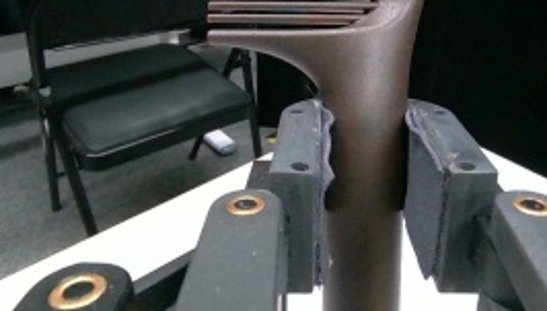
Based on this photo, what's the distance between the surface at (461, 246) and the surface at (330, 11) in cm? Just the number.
5.6
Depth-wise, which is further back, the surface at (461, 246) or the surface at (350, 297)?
surface at (350, 297)
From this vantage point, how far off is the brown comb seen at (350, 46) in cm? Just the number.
9.3
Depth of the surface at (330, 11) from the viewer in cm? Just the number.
9.5
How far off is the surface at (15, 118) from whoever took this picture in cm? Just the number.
175.9
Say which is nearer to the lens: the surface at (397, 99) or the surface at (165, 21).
surface at (397, 99)
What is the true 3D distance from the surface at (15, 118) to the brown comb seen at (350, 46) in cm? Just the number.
192.4
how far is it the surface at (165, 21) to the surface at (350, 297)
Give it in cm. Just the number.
83.6
